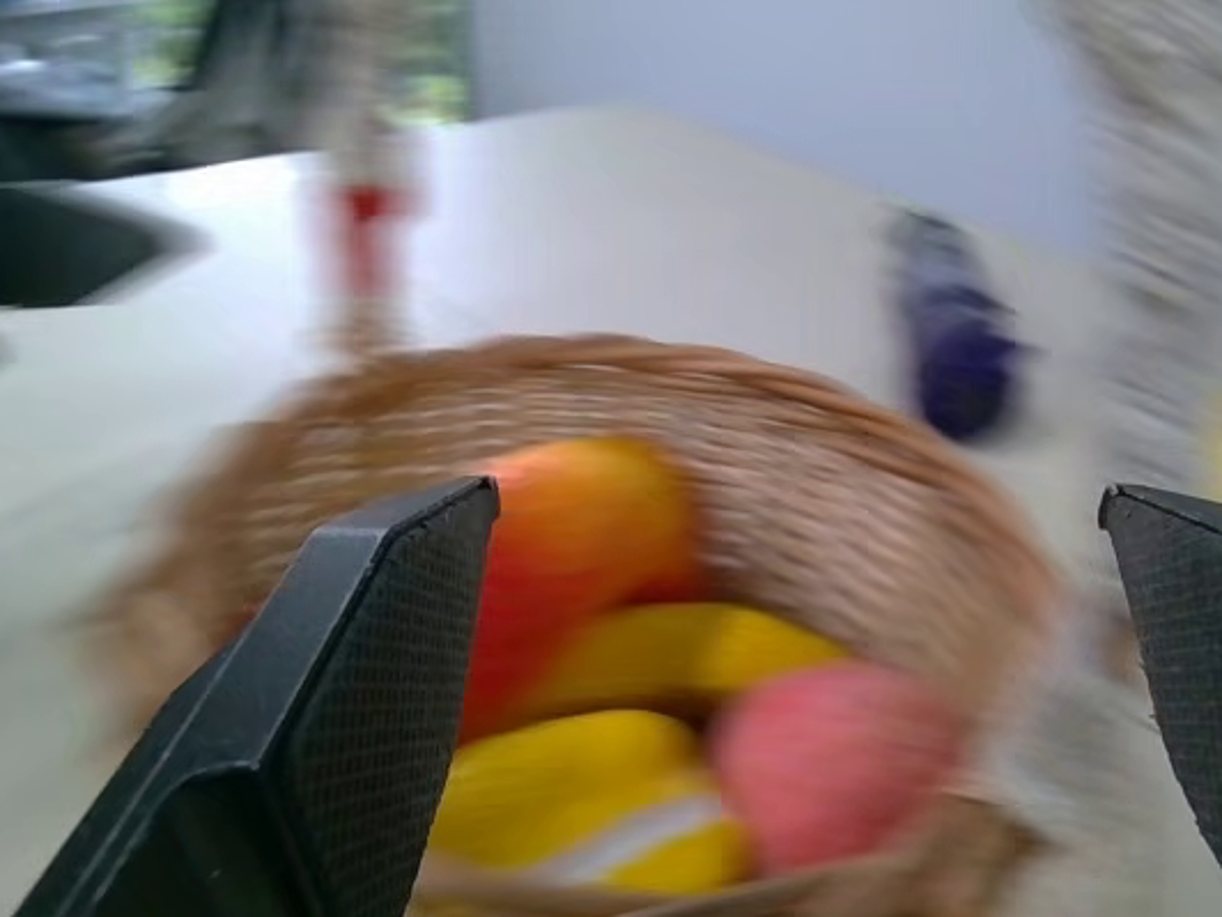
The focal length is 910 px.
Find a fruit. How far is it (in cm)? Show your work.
Position in the image: (830, 754)
Edges: (726, 797), (959, 719)
Apparent span = √((959 − 726)² + (797 − 719)²) = 246 px
Actual span ≈ 5.3 cm
Distance = focal length × actual span ÷ apparent span = 910 × 5.3 ÷ 246 = 19.6 cm
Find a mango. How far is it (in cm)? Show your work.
Position in the image: (662, 656)
Edges: (668, 604), (675, 707)
Apparent span = √((675 − 668)² + (707 − 604)²) = 103 px
Actual span ≈ 2.8 cm
Distance = focal length × actual span ÷ apparent span = 910 × 2.8 ÷ 103 = 24.7 cm
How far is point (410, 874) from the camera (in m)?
0.076
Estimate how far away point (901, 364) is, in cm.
48.3
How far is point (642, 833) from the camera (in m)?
0.182
